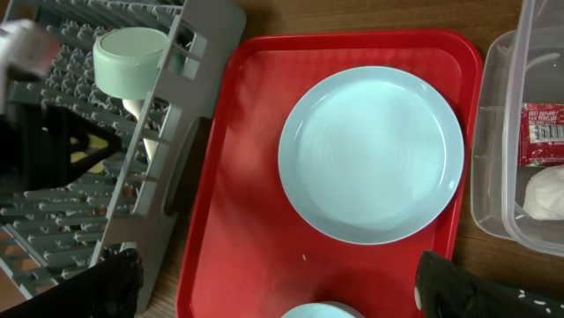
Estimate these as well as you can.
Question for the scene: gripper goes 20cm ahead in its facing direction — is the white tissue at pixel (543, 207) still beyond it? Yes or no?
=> No
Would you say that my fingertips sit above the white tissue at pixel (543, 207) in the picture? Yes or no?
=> No
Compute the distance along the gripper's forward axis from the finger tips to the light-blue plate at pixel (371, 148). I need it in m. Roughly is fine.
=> Around 0.21m
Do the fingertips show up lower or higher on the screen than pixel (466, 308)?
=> Higher
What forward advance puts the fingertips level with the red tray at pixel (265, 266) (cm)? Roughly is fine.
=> Around 19cm
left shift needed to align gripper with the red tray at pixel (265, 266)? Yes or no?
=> Yes
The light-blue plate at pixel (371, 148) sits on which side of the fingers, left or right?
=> Right
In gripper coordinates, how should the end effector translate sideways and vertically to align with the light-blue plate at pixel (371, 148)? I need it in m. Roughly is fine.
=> Right: 0.10m, down: 0.05m
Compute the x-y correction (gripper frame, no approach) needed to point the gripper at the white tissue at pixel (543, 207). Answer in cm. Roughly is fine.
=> Right: 20cm, down: 5cm
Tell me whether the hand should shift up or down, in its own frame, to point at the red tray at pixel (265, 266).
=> Down
